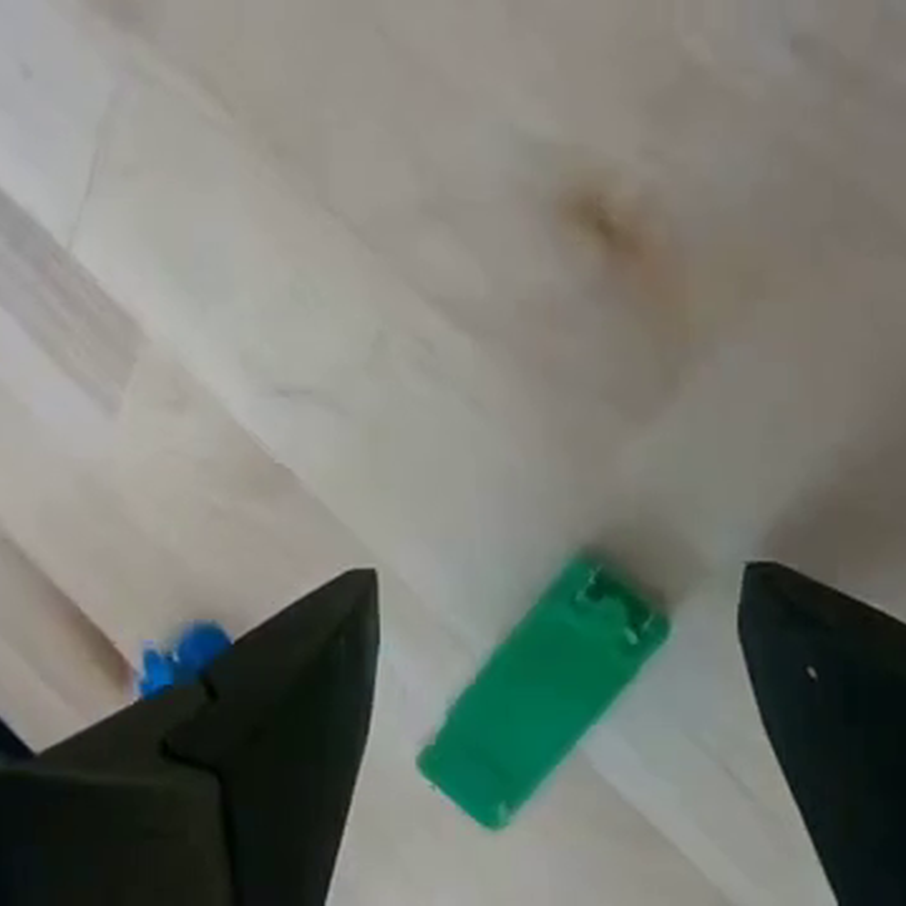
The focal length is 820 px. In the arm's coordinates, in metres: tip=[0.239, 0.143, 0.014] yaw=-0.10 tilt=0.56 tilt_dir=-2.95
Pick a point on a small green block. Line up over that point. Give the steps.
Small green block: pixel (544, 693)
Where the gripper would land: (589, 557)
Offset right in the image ~ 0.000 m
Offset up in the image ~ -0.017 m
Image right, in the arm's axes = (cos(yaw), sin(yaw)) = (cos(-0.10), sin(-0.10)) = (0.995, -0.100)
Image up, in the arm's axes = (-sin(yaw), cos(yaw)) = (0.100, 0.995)
Move = offset right * image right + offset up * image up = 0.000 * (0.995, -0.100) + (-0.017) * (0.100, 0.995) = (-0.002, -0.017) m
New position = tip + move = (0.239, 0.143) + (-0.002, -0.017) = (0.237, 0.126) m
Distance to move = sqrt((-0.002)**2 + (-0.017)**2) = 0.017 m
Lined up before moving (within 0.02 m)? 0.017 < 0.02, so yes
